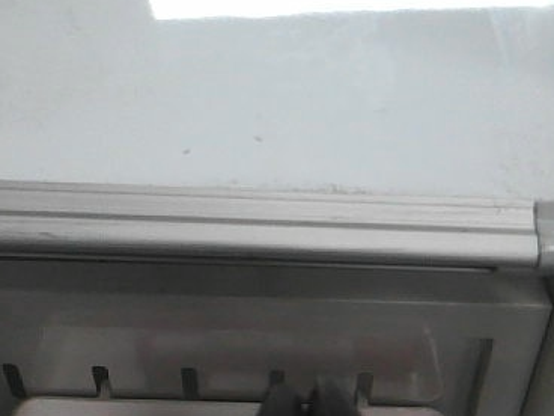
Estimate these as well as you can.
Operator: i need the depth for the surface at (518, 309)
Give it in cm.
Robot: Approx. 28.5cm
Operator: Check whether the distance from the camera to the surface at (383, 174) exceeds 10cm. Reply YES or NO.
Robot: YES
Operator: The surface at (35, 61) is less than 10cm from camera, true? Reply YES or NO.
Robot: NO
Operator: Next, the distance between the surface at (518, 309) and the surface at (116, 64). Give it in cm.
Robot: Approx. 17.5cm
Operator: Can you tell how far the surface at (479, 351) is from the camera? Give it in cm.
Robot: Approx. 30.9cm
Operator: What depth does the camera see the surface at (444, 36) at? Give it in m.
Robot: Approx. 0.236m
